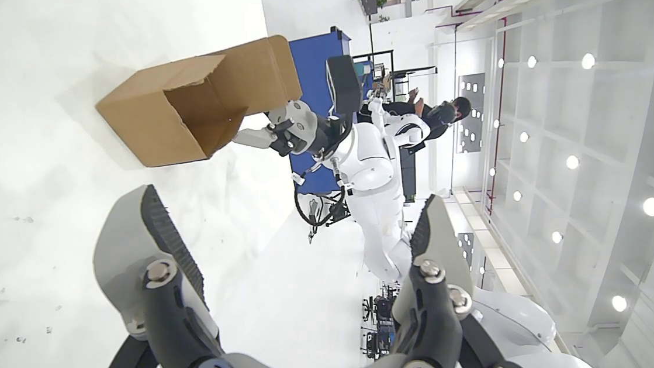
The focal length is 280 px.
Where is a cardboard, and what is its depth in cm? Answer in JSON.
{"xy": [147, 105], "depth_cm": 25.7}
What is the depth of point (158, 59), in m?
0.346
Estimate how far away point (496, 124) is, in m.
7.065
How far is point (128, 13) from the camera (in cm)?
30.3
